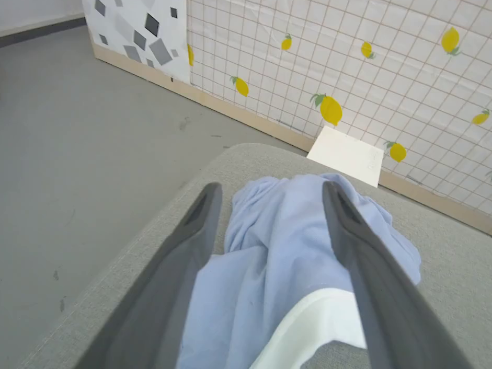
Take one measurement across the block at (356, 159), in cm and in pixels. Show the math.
Actual span ≈ 22.1 cm
Endpoints: (315, 141), (380, 169)
Apparent span = √((380 − 315)² + (169 − 141)²) = 71 px
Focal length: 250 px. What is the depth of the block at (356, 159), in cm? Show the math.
Depth = focal length × actual span / apparent span = 250 × 22.1 / 71 = 77.8 cm
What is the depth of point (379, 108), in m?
0.786
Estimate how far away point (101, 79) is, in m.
1.122
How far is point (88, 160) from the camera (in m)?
0.795
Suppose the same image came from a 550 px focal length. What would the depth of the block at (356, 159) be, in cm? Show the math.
Depth = focal length × actual span / apparent span = 550 × 22.1 / 71 = 171.2 cm
